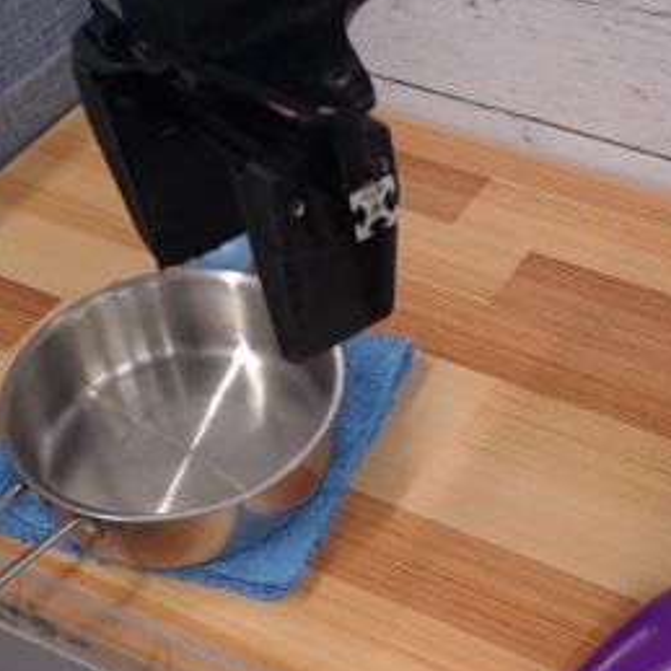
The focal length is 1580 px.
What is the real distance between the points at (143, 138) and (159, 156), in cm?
0.6
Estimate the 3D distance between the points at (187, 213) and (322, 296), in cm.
5.8
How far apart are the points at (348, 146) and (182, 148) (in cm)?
8.0
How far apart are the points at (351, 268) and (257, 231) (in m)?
0.026
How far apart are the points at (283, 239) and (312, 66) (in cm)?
3.3
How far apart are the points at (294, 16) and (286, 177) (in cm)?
3.8
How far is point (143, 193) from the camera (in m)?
0.352
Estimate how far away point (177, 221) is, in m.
0.361
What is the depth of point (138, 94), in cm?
34.0
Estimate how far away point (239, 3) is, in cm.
29.8
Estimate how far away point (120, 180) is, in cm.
35.1
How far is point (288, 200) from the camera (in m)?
0.293
